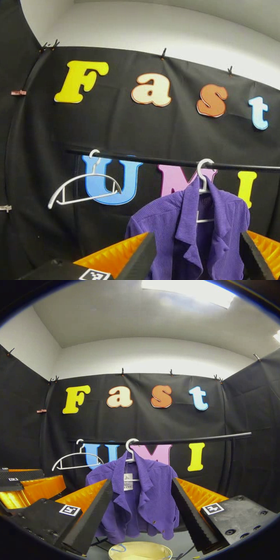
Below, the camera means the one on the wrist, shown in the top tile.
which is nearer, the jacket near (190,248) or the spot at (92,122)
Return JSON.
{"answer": "jacket near (190,248)"}

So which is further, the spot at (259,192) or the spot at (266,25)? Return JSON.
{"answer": "spot at (266,25)"}

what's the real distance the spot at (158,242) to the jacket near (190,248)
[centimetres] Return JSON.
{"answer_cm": 8.1}

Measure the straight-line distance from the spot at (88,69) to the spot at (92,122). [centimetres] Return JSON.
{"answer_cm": 38.0}

